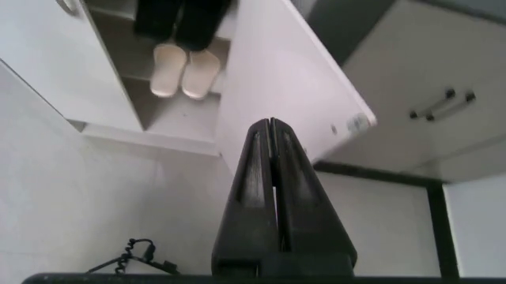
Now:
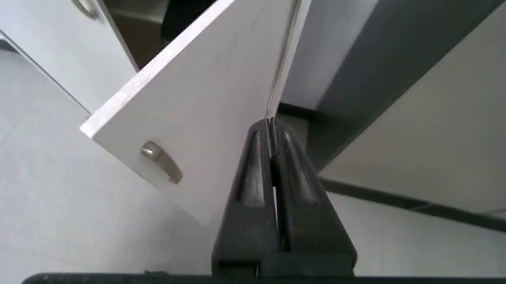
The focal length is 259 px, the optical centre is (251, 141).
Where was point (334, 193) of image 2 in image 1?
hidden
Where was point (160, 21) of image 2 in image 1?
[131, 18]
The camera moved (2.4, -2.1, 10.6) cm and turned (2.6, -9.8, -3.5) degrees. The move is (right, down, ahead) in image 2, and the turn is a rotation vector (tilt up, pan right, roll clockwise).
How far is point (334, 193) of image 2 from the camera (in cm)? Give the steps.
In image 1: hidden, so can't triangulate
Depth by eye ~ 108.6 cm
